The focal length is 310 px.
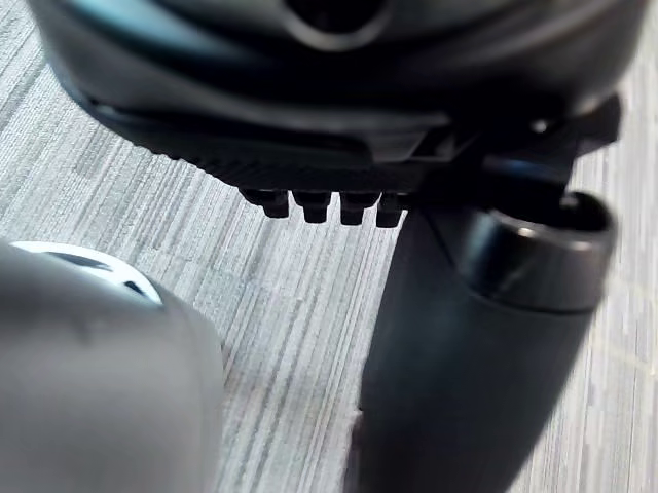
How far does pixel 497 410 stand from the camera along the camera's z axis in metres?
0.054

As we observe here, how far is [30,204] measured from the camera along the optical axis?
425 mm

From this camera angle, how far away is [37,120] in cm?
43.9

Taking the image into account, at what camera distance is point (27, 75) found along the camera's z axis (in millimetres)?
439

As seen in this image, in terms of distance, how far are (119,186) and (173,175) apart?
78 mm

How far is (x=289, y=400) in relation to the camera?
1.800ft

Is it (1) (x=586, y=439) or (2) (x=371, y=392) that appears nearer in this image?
(2) (x=371, y=392)

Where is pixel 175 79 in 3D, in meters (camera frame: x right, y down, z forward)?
(-0.022, -0.023, 0.040)

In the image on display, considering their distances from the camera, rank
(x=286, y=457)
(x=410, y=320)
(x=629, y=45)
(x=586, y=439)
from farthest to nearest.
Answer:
1. (x=586, y=439)
2. (x=286, y=457)
3. (x=629, y=45)
4. (x=410, y=320)

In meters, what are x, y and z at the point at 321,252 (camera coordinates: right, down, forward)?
(-0.044, -0.019, 0.613)

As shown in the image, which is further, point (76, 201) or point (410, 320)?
point (76, 201)

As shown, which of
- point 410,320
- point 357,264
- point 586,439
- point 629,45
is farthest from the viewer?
point 586,439

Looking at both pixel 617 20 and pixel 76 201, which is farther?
pixel 76 201

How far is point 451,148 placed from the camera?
4.8 centimetres

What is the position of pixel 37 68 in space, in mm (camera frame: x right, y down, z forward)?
(-458, -290, 445)

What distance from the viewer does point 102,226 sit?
18.13 inches

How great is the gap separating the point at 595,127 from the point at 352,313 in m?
0.534

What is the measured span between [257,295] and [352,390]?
10.41 inches

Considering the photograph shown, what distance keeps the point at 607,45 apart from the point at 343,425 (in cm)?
63.9

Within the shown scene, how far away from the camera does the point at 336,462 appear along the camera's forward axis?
0.573 metres

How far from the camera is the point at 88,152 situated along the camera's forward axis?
0.464 m

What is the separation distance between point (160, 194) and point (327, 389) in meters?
0.449

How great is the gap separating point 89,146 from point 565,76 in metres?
0.609
